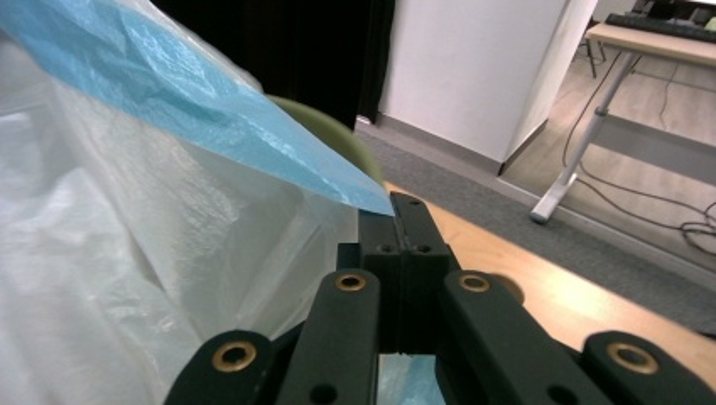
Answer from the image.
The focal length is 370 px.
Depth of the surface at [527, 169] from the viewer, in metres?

1.85 meters

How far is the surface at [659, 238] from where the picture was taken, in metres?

1.52 meters

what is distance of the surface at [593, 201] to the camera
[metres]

1.69 meters

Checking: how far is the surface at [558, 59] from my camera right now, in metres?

1.67 meters

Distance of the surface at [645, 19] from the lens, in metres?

1.23 meters

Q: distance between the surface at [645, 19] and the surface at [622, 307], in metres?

1.30 meters

